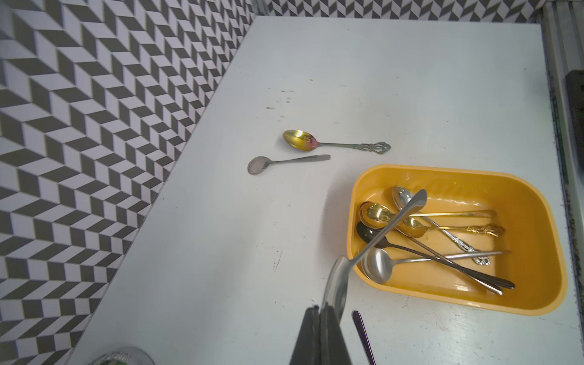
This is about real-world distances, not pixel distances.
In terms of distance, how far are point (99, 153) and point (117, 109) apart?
0.075 m

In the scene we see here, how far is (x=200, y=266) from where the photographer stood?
0.363 meters

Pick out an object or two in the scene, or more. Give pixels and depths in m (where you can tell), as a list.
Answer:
- yellow storage box (442, 173): 0.293 m
- silver spoon (387, 229)

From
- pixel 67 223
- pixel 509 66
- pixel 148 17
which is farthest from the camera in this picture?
pixel 509 66

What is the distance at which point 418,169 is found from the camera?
296 millimetres

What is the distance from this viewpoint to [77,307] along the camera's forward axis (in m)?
0.340

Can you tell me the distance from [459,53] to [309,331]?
600 millimetres

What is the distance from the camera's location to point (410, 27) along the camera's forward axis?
498mm

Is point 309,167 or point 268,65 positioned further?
point 268,65

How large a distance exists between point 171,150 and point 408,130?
0.494 metres

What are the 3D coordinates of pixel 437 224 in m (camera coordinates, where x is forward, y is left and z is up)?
(0.317, -0.196, -0.040)

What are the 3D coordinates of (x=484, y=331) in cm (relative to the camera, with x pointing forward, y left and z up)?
(26.9, -22.9, -16.6)

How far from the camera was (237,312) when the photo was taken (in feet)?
1.066

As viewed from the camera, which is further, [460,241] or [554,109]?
[554,109]

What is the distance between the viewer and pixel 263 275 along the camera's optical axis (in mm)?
339

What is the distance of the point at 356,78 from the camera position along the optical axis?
0.464 metres

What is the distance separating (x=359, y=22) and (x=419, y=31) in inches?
5.83

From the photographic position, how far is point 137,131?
377 millimetres
